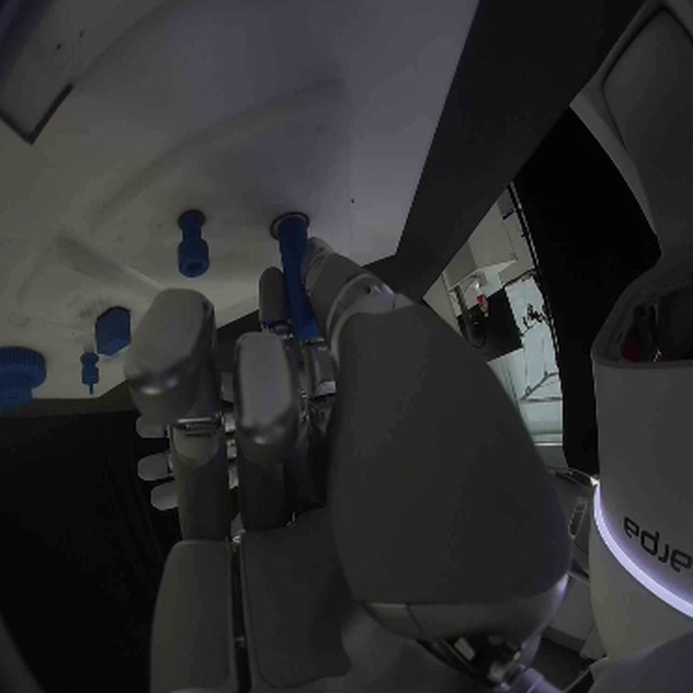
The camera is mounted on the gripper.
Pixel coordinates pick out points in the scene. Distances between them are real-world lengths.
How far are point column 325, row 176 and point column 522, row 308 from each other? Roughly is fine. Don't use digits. Three hundred sixty-four centimetres
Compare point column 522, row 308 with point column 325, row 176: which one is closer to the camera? Point column 325, row 176
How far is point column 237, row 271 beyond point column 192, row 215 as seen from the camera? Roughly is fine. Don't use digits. Six centimetres
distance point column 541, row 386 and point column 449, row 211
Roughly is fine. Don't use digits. Three hundred ninety-two centimetres
